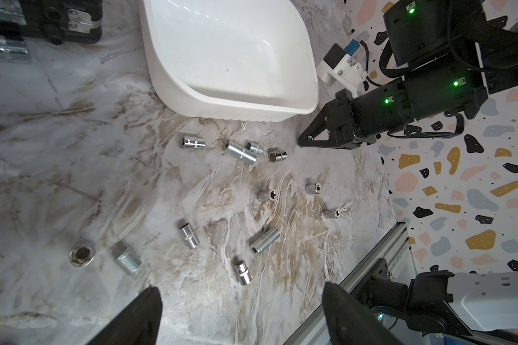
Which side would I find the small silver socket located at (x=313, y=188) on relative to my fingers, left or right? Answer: right
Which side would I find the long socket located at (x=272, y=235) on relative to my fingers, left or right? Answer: right
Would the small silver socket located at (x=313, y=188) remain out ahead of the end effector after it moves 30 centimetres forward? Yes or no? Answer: no
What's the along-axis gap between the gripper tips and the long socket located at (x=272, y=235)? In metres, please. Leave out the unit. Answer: 0.157
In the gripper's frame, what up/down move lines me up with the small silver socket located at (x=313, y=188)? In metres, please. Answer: 0.079 down
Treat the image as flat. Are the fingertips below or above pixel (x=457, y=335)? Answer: above
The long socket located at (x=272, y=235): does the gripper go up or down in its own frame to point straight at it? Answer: down
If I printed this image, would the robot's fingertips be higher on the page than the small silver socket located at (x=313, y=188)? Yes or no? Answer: no
